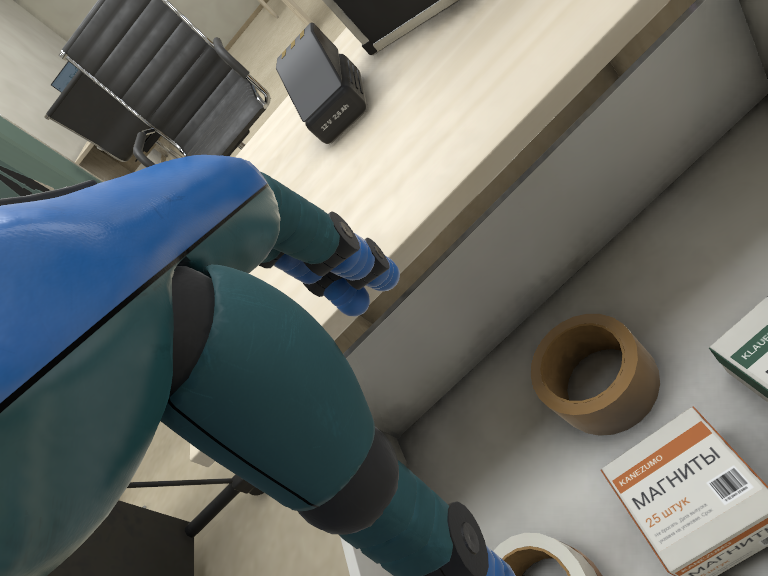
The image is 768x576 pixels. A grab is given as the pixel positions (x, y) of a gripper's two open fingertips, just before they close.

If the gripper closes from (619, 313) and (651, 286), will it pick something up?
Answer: No

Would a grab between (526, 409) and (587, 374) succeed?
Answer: Yes

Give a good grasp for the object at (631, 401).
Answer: [[614, 359], [645, 330]]

